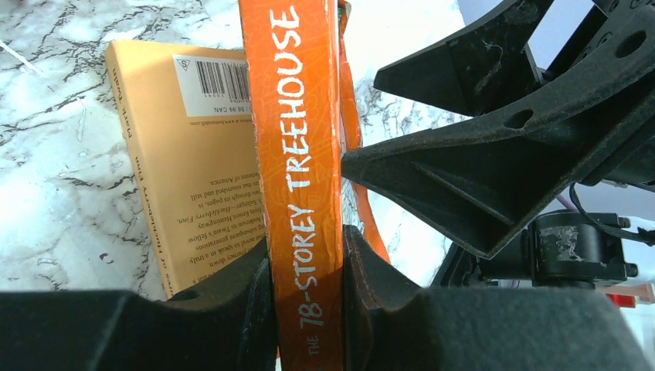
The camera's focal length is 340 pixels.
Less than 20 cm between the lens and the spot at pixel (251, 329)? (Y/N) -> Y
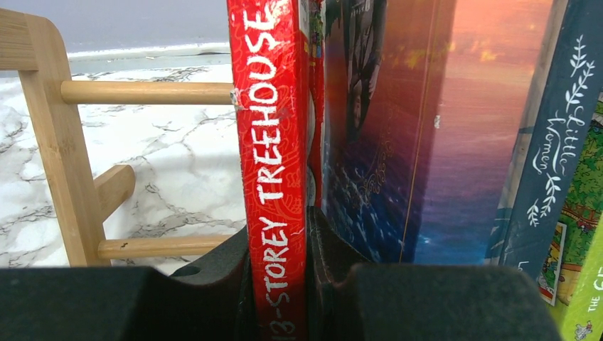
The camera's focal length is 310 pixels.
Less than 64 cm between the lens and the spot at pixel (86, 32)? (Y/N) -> Y
